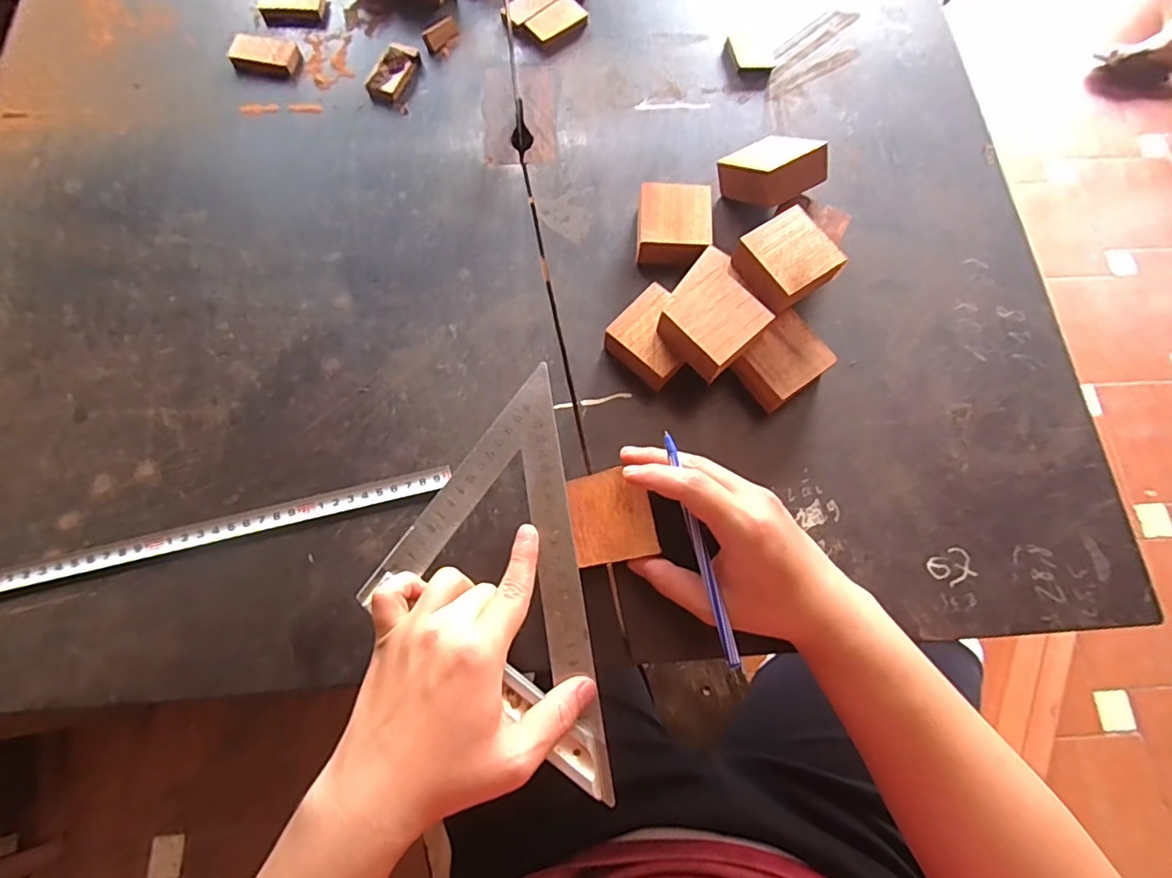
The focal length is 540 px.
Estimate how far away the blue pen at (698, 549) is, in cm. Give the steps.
Edges: (665, 431), (737, 670)
Real span across the view ≈ 14.9 cm
Span in pixels = √((737 − 665)² + (670 − 431)²) = 250 px
Distance = focal length × real span ÷ span in pixels = 540 × 14.9 ÷ 250 = 32.2 cm
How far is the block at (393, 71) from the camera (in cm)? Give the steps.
Edges: (407, 45), (377, 102)
Real span across the view ≈ 5.8 cm
Span in pixels = √((407 − 377)² + (102 − 45)²) = 64 px
Distance = focal length × real span ÷ span in pixels = 540 × 5.8 ÷ 64 = 48.9 cm
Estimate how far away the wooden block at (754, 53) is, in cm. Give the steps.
Edges: (725, 43), (775, 67)
Real span across the view ≈ 5.1 cm
Span in pixels = √((775 − 725)² + (67 − 43)²) = 55 px
Distance = focal length × real span ÷ span in pixels = 540 × 5.1 ÷ 55 = 50.1 cm
